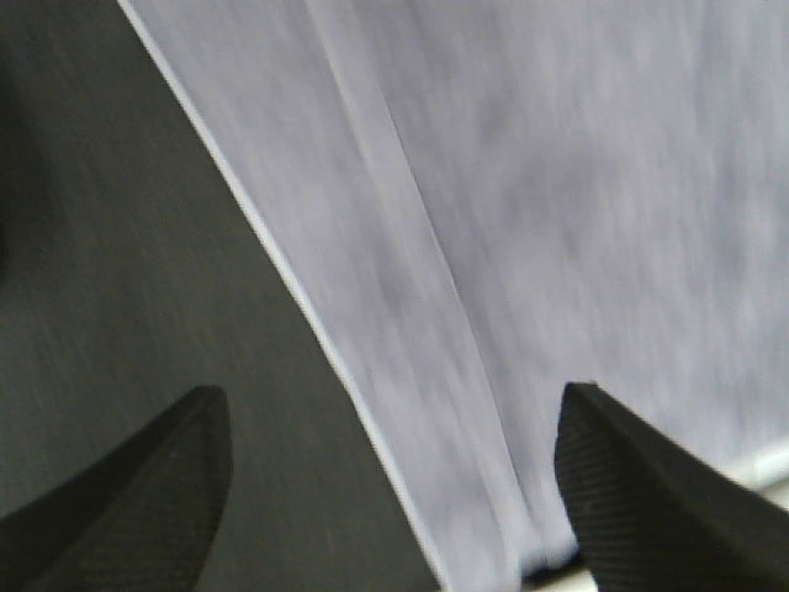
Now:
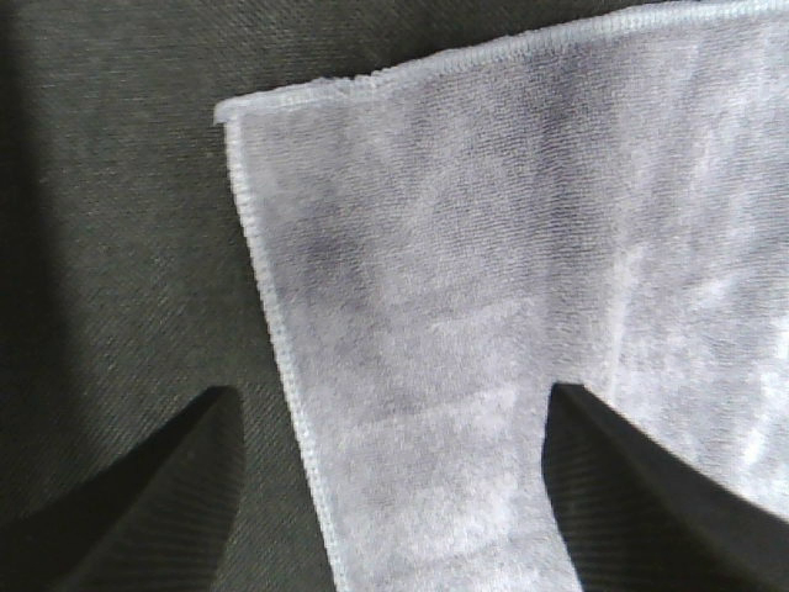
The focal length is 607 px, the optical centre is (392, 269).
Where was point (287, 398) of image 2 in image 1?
[151, 57]
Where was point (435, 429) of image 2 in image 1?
[250, 50]
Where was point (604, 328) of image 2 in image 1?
out of view
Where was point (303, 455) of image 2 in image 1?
[172, 93]
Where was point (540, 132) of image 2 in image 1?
out of view
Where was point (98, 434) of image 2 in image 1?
[42, 118]
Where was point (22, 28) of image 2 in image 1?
out of view
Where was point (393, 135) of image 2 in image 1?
out of view
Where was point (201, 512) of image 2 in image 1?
on the gripper
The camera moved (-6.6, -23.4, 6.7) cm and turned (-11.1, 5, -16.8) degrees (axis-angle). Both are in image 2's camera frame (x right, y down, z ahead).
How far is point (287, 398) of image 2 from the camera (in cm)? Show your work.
Match in image 1: (151, 57)
Lens distortion: small
Corrected for the turn = (151, 57) rotated by (11.1, -5, 16.8) degrees = (160, -178)
Disparity in y = -178 - 398 = -576 px
Pixels from centre = -178 - 269 = -447 px
Depth = (focal length × move down - pixels from centre × move ahead) / disparity = (607 × (-23.4) - (-447) × 6.7) / (-576) = (-14203.8 - (-2994.9)) / (-576) = -11208.9 / (-576) = 19.5 cm
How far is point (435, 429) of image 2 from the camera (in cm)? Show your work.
Match in image 1: (250, 50)
Lens distortion: small
Corrected for the turn = (250, 50) rotated by (11.1, -5, 16.8) degrees = (273, -146)
Disparity in y = -146 - 429 = -575 px
Pixels from centre = -146 - 269 = -415 px
Depth = (focal length × move down - pixels from centre × move ahead) / disparity = (607 × (-23.4) - (-415) × 6.7) / (-575) = (-14203.8 - (-2780.5)) / (-575) = -11423.3 / (-575) = 19.9 cm
